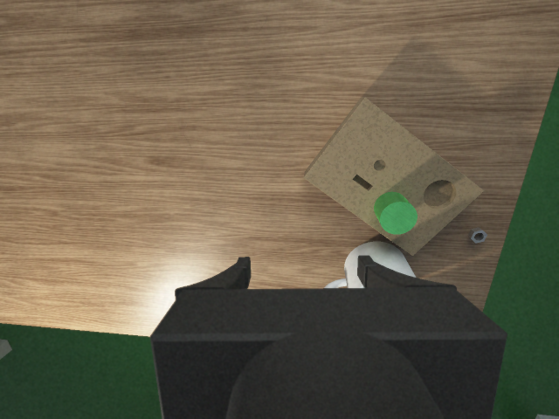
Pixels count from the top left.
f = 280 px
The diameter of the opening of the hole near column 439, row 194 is 3 cm.
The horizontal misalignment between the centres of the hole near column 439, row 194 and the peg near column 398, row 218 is 5 cm.
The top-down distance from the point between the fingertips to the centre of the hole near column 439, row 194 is 14 cm.
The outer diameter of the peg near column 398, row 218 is 4 cm.
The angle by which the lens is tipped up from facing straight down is 23°.
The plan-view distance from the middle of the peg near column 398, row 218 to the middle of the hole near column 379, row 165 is 5 cm.
